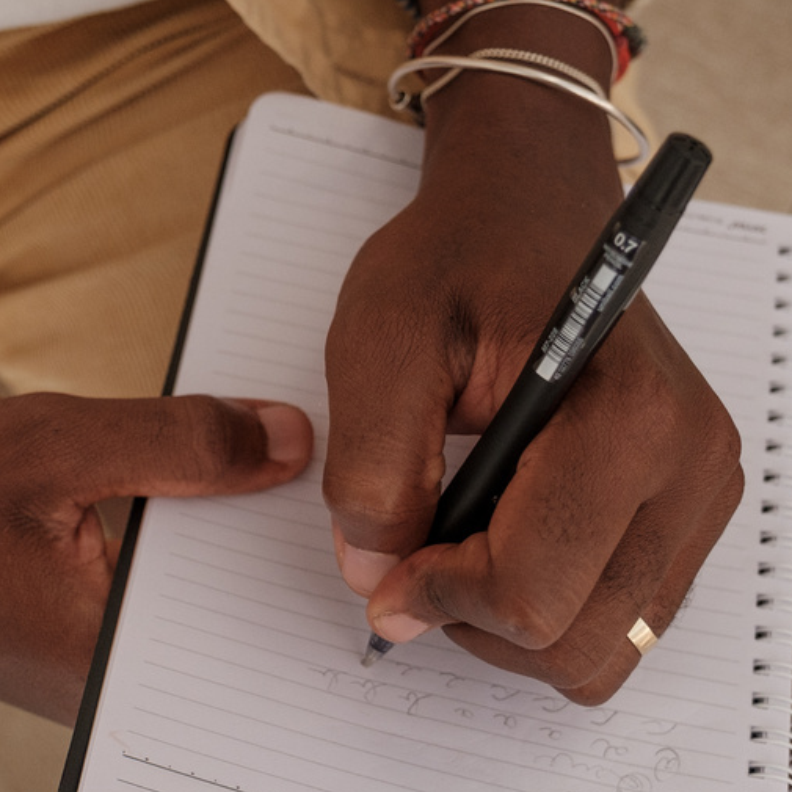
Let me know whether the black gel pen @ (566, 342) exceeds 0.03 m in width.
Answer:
No
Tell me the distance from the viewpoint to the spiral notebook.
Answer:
0.418 m
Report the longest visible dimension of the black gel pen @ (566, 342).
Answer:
0.126 m
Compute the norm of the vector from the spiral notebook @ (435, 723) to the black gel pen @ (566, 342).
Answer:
0.104 m
